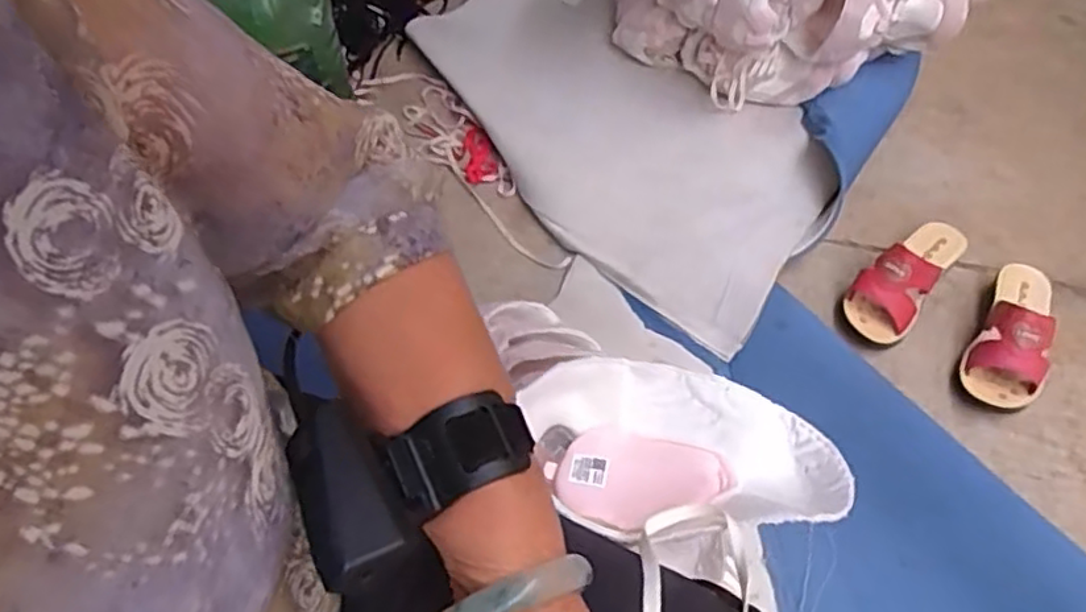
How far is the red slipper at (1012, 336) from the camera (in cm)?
93.2
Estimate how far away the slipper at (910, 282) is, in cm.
98.9
